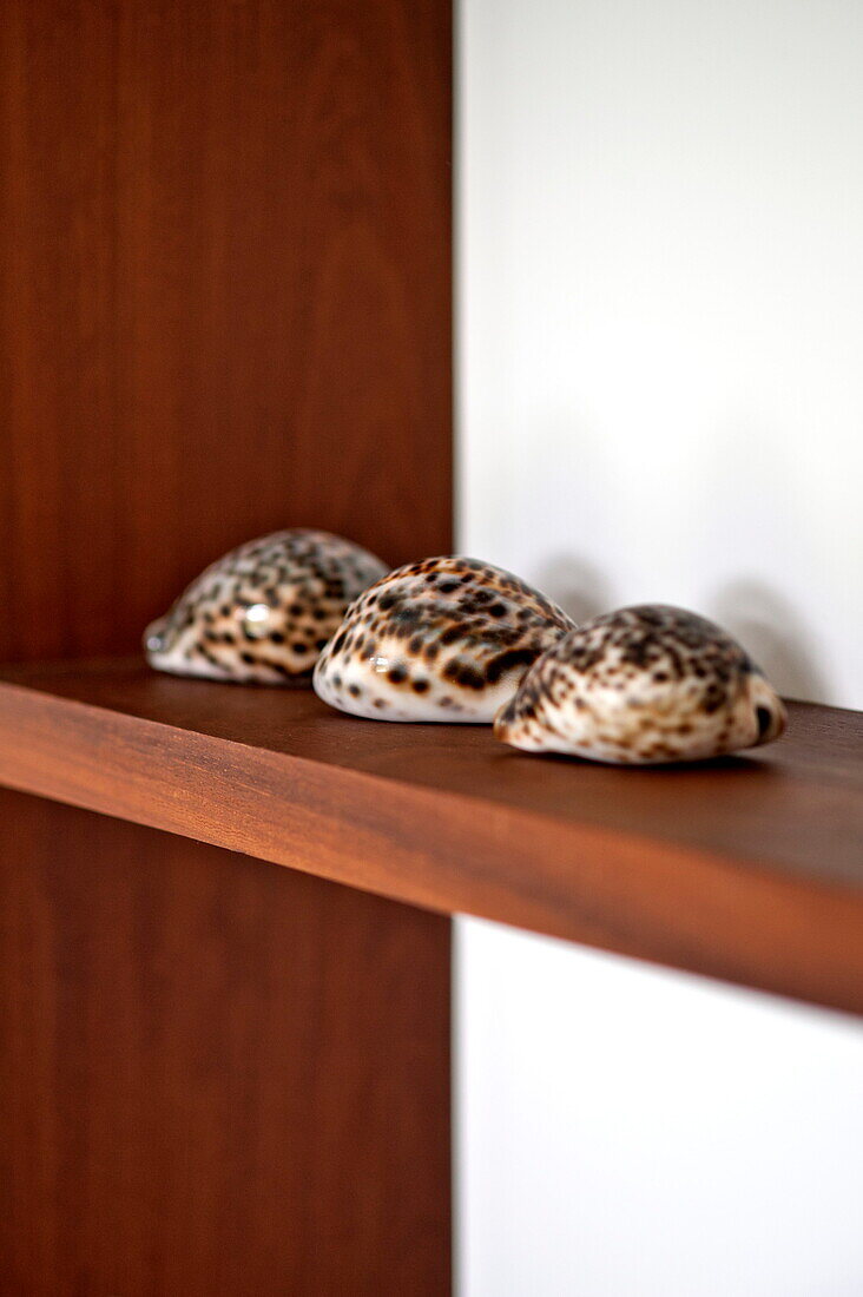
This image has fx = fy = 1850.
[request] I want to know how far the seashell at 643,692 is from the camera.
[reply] 50.9 cm
